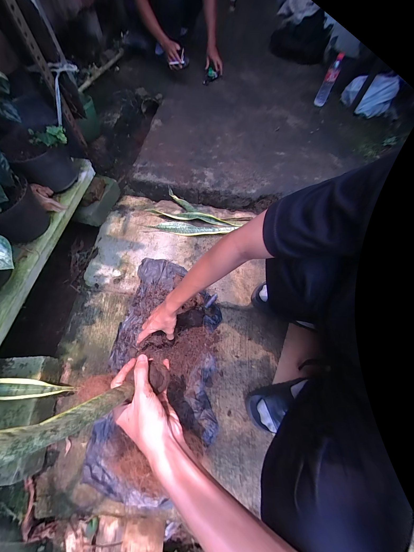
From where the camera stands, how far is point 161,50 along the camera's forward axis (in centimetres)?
132.7

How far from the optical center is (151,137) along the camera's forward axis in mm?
1078

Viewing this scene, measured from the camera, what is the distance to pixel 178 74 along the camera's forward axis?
4.540 ft

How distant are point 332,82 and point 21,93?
60.92 inches

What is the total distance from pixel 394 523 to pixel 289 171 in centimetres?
116.4

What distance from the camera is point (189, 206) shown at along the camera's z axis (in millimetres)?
873

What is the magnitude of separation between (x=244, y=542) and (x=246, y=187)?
1049 millimetres

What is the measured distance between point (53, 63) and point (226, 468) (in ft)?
3.86

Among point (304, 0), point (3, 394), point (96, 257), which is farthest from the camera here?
point (304, 0)

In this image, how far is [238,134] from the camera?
108.0cm

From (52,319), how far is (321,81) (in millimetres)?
1876

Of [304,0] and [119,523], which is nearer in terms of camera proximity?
[119,523]

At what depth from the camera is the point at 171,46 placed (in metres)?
1.30

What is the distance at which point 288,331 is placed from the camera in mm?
671

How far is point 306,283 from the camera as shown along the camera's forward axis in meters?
0.32

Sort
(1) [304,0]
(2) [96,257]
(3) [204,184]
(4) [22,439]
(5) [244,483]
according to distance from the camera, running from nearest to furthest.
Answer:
(4) [22,439], (5) [244,483], (2) [96,257], (3) [204,184], (1) [304,0]

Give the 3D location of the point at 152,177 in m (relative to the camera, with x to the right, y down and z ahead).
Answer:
(-0.267, -0.483, 0.983)

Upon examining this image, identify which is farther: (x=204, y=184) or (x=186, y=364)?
(x=204, y=184)

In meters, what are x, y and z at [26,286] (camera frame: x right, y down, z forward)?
(-0.502, 0.030, 0.558)

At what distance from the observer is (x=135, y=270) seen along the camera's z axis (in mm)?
748

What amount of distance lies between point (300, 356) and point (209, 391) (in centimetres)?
30.1

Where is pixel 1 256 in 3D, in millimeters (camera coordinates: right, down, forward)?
(-376, -37, 369)

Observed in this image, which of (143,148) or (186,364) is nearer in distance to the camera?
(186,364)
